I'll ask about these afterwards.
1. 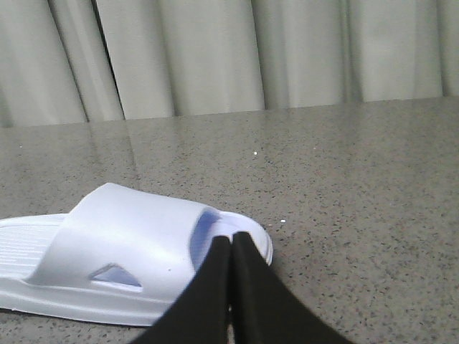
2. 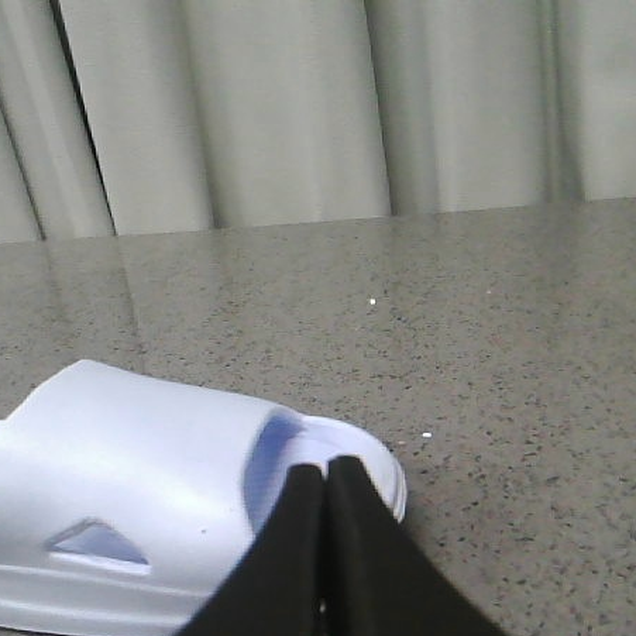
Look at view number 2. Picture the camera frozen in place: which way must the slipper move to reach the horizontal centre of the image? Right.
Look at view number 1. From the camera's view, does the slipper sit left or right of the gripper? Left.
